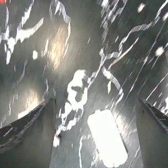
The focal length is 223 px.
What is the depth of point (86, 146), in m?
0.26
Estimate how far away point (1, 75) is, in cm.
25.9
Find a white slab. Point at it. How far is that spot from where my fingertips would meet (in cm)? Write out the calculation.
Where the fingertips would meet: at (96, 105), depth ~ 14.9 cm
White slab: at (108, 137), depth ~ 24.8 cm
Ahead = object depth - fingertip depth = 24.8 - 14.9 = 9.9 cm
Right of the fingertips ~ 1.2 cm
Down from the fingertips ~ 4.9 cm
Total distance = sqrt(ahead**2 + right**2 + down**2) = sqrt(9.9**2 + 1.2**2 + 4.9**2) = 11.1 cm
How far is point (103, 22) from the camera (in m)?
0.23
